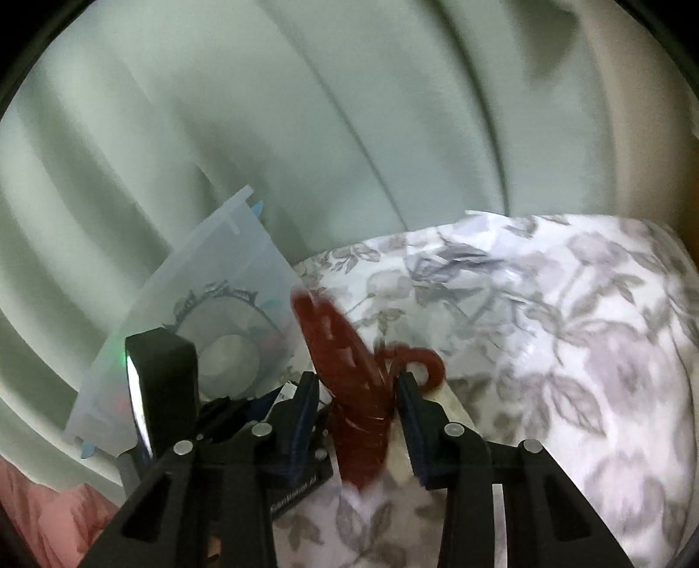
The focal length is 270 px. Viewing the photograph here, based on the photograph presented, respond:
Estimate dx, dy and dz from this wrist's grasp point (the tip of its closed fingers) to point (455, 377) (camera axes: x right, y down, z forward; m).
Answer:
(0.066, 0.010, 0.034)

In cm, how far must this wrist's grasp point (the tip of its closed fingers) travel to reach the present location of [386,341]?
9.9

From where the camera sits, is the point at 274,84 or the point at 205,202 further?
the point at 205,202

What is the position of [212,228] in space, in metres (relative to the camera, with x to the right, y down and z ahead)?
(-0.116, -0.065, 0.193)

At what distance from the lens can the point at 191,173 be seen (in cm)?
33.1

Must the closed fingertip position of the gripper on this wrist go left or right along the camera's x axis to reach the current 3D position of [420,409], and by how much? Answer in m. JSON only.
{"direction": "right", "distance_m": 0.023}

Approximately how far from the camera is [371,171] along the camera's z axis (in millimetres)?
259

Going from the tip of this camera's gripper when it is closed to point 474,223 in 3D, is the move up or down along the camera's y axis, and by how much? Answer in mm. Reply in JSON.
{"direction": "up", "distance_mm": 85}

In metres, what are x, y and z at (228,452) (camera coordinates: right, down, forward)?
(-0.036, 0.043, 0.064)

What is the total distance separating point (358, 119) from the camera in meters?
0.186

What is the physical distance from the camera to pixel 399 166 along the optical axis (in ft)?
0.716

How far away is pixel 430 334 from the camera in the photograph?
15.0cm

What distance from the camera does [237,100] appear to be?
0.200 metres

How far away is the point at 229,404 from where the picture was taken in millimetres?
192

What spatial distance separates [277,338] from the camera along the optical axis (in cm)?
27.5

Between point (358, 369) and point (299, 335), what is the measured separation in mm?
175

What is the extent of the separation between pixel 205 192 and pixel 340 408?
16.04 inches

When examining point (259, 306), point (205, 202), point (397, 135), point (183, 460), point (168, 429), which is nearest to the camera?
point (183, 460)

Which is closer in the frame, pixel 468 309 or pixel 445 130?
pixel 468 309

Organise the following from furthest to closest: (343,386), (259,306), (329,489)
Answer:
(259,306), (329,489), (343,386)

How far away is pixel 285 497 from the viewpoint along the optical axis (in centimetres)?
11.1

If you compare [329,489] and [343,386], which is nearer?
[343,386]

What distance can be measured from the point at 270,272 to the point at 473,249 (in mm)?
190

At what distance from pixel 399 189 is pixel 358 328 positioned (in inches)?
5.53

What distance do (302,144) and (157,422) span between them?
0.277 meters

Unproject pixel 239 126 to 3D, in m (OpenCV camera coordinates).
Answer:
(-0.124, -0.197, 0.224)

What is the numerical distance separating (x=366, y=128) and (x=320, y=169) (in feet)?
0.293
